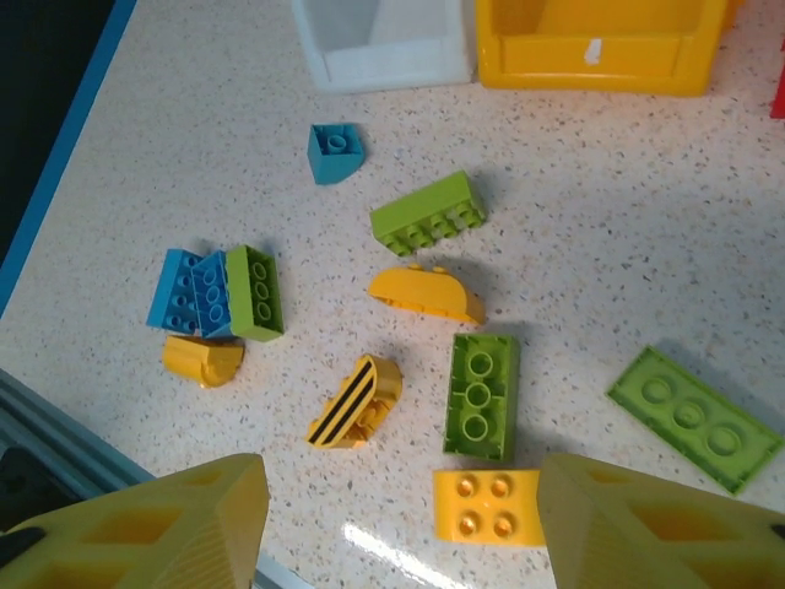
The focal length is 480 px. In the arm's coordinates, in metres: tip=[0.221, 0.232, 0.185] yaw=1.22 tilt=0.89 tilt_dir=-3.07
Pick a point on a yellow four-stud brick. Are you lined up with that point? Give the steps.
Yellow four-stud brick: pixel (490, 504)
Where the gripper would land, going straight down: (557, 467)
Offset right in the image ≈ -0.024 m
Offset up in the image ≈ -0.015 m
Image right, in the arm's axes = (cos(yaw), sin(yaw)) = (cos(1.22), sin(1.22)) = (0.344, 0.939)
Image up, in the arm's axes = (-sin(yaw), cos(yaw)) = (-0.939, 0.344)
Move = offset right × image right + offset up × image up = -0.024 × (0.344, 0.939) + (-0.015) × (-0.939, 0.344) = (0.006, -0.028) m
New position = tip + move = (0.221, 0.232) + (0.006, -0.028) = (0.227, 0.204) m
Distance to move = √(0.006² + (-0.028)²) = 0.029 m
Lined up (within 0.02 m)? 0.029 ≥ 0.02, so no
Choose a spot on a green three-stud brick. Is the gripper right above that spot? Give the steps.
Green three-stud brick: pixel (480, 395)
Where the gripper would land, going straight down: (557, 467)
Offset right in the image ≈ -0.032 m
Offset up in the image ≈ 0.036 m
Image right, in the arm's axes = (cos(yaw), sin(yaw)) = (cos(1.22), sin(1.22)) = (0.344, 0.939)
Image up, in the arm's axes = (-sin(yaw), cos(yaw)) = (-0.939, 0.344)
Move = offset right × image right + offset up × image up = -0.032 × (0.344, 0.939) + 0.036 × (-0.939, 0.344) = (-0.045, -0.018) m
New position = tip + move = (0.221, 0.232) + (-0.045, -0.018) = (0.176, 0.214) m
Distance to move = √((-0.045)² + (-0.018)²) = 0.048 m
Lined up (within 0.02 m)? 0.048 ≥ 0.02, so no
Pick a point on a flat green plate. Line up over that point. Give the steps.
Flat green plate: pixel (693, 417)
Where the gripper would land, going straight down: (557, 467)
Offset right in the image ≈ 0.063 m
Offset up in the image ≈ 0.021 m
Image right, in the arm's axes = (cos(yaw), sin(yaw)) = (cos(1.22), sin(1.22)) = (0.344, 0.939)
Image up, in the arm's axes = (-sin(yaw), cos(yaw)) = (-0.939, 0.344)
Move = offset right × image right + offset up × image up = 0.063 × (0.344, 0.939) + 0.021 × (-0.939, 0.344) = (0.002, 0.066) m
New position = tip + move = (0.221, 0.232) + (0.002, 0.066) = (0.223, 0.298) m
Distance to move = √(0.002² + 0.066²) = 0.066 m
Lined up already (within 0.02 m)? 0.066 ≥ 0.02, so no
